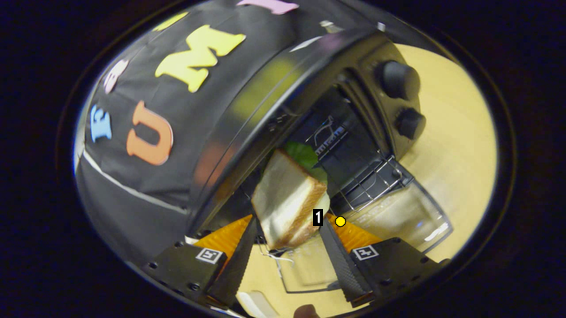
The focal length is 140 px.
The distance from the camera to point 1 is 4.7 inches.
